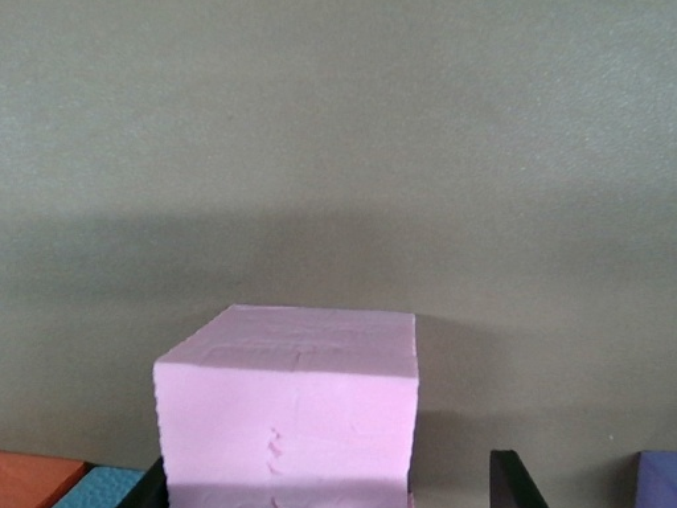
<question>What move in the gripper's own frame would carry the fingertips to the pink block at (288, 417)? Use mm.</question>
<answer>left by 10 mm, up by 31 mm and back by 39 mm</answer>
